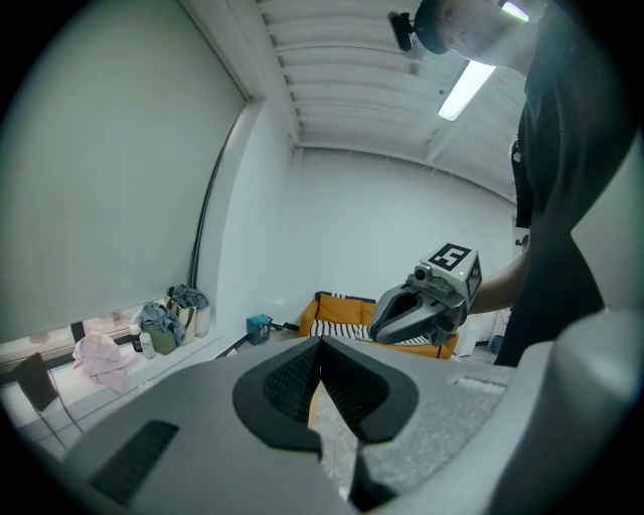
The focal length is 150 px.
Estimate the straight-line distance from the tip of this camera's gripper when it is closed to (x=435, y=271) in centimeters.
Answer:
19.9

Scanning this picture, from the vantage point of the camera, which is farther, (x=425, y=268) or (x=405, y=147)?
(x=405, y=147)

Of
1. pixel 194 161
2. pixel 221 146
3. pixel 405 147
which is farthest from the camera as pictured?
pixel 405 147

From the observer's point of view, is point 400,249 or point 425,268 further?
point 400,249

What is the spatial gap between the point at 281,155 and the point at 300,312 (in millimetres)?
2182

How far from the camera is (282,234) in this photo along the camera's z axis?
213.5cm

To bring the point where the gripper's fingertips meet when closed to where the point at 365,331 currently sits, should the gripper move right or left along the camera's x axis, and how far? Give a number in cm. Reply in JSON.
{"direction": "right", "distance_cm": 47.3}

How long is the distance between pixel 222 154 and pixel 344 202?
5.163 feet

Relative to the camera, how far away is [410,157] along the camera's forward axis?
1.847m

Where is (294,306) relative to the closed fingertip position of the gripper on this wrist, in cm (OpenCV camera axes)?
(-38.8, 65.3, 198.8)

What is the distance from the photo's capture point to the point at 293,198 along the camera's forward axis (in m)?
2.132

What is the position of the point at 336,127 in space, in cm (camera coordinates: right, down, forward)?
(22.9, -189.7, 181.3)

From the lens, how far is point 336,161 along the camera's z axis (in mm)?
2084

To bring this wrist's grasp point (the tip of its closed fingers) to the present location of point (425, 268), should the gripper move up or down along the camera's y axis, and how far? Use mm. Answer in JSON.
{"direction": "up", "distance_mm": 35}

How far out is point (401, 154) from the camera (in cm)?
186.9

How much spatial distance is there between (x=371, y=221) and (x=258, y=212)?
1458mm

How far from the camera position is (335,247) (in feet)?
6.751

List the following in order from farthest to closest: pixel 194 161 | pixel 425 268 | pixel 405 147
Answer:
pixel 405 147 → pixel 194 161 → pixel 425 268

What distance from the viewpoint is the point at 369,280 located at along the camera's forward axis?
1996 mm

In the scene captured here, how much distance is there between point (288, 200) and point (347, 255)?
1.180 meters

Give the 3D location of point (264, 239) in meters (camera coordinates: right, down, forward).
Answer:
(-0.672, -0.203, 1.732)

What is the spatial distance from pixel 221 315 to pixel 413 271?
7.555ft

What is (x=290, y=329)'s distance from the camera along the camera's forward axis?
2071mm

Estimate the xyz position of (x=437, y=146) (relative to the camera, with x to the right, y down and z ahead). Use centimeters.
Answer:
(155.0, -148.0, 145.9)

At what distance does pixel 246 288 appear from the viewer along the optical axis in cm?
147.3

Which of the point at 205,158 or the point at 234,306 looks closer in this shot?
the point at 205,158

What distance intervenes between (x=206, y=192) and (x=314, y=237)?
1.386m
